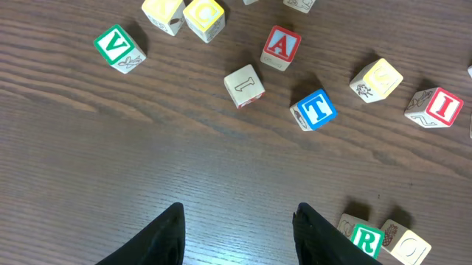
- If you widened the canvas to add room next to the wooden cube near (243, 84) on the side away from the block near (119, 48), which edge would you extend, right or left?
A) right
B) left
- A)
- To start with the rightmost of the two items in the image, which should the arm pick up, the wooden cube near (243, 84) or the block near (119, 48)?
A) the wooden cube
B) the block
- A)
